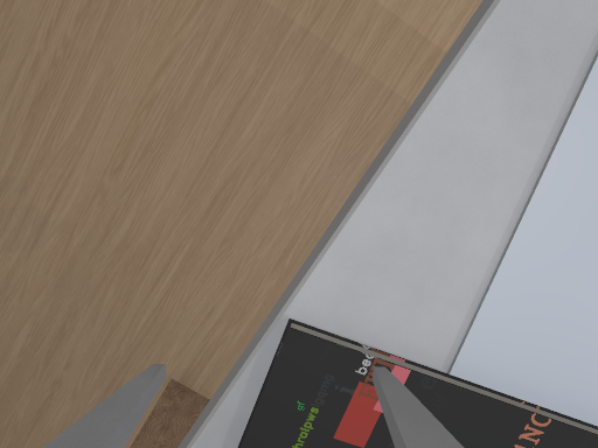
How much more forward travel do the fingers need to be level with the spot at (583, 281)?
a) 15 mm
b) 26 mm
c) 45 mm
c
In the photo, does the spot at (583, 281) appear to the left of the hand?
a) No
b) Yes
a
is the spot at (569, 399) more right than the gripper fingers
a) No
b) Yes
b
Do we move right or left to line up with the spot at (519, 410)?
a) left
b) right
b
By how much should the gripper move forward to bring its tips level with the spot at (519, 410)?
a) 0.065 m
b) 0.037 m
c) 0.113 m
b
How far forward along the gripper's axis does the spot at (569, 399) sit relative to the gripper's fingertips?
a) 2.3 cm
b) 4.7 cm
b
